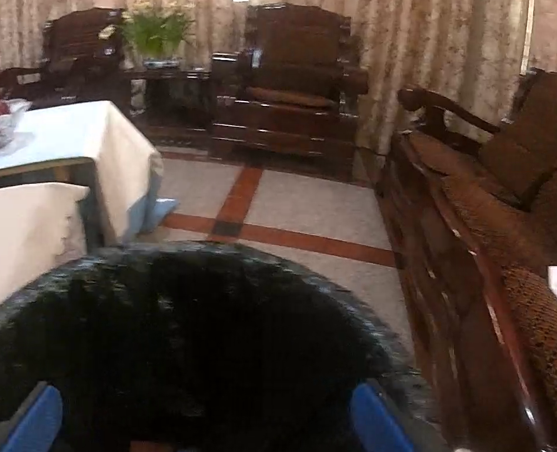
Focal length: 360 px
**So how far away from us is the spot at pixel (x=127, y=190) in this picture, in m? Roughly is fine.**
1.01

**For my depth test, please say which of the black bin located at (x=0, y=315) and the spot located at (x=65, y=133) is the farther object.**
spot located at (x=65, y=133)

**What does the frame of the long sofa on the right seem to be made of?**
It seems to be made of dark, polished wood.

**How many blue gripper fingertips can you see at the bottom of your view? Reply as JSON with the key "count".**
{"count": 2}

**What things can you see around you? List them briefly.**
Dark round container, wooden armchairs, sofa, cloth-covered table, flowers, curtains, tiled floor

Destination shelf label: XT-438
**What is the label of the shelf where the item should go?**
The destination shelf label is XT-438.

